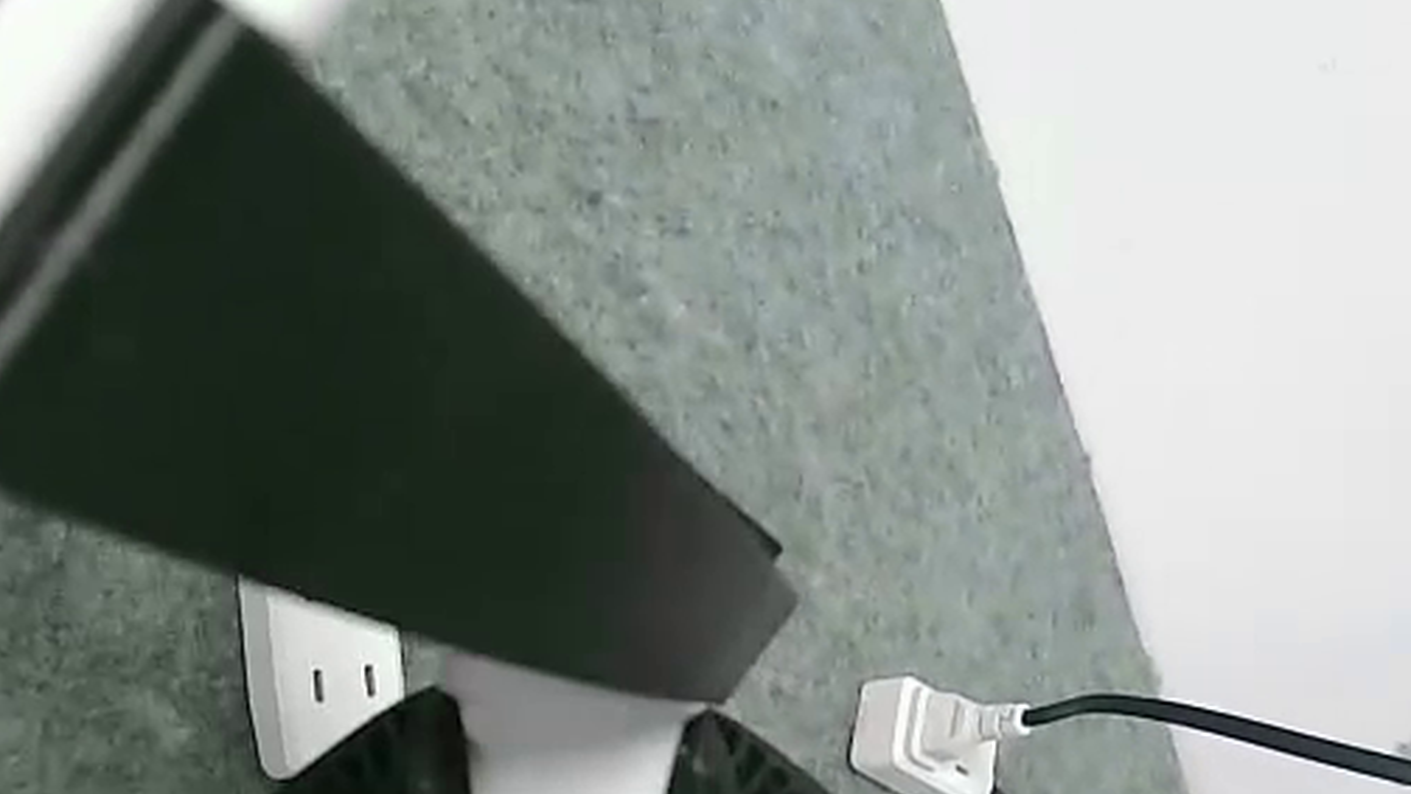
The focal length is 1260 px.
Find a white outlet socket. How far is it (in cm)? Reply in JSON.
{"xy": [323, 666], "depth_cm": 27.7}
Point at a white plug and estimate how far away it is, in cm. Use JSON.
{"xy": [921, 742], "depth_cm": 38.7}
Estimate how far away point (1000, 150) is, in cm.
52.4
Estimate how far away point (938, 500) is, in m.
0.454
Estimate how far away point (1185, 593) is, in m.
0.507
